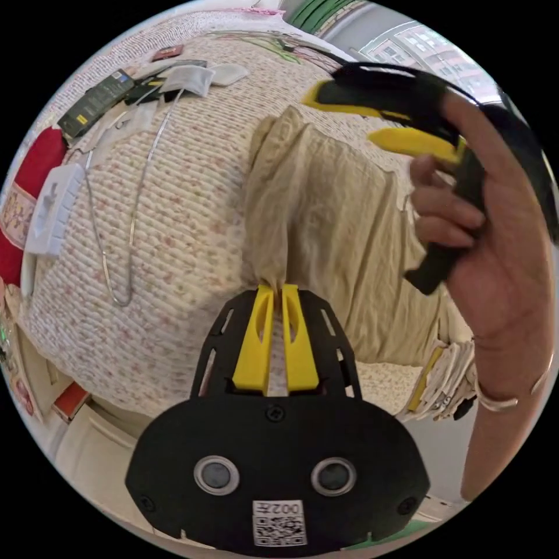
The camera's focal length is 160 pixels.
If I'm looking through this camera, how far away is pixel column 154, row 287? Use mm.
Approximately 144 mm

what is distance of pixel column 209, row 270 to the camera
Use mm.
Approximately 160 mm

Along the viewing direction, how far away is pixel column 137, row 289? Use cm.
Approximately 14.0 cm

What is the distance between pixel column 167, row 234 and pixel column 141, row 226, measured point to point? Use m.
Approximately 0.036 m

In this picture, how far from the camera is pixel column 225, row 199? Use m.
Approximately 0.172 m

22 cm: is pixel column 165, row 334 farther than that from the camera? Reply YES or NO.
NO

